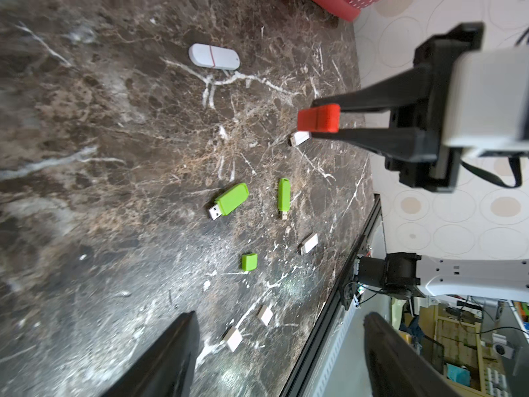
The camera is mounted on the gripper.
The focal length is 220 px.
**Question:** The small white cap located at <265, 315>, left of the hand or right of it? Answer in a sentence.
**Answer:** The lateral correction needed for the small white cap located at <265, 315> is to the left.

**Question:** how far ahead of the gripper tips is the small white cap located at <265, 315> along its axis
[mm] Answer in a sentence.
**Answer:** Only counting the approach direction, the small white cap located at <265, 315> is forward of the fingertip plane by 128 mm.

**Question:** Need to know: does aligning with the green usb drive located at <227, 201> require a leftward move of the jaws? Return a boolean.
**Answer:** true

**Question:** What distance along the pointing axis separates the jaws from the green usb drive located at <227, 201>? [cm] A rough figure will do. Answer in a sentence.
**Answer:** The forward distance from the fingertips along the approach axis to the green usb drive located at <227, 201> is 14 cm.

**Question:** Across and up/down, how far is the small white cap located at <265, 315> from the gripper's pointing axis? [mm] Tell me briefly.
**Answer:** You'd move 17 mm left and 163 mm down.

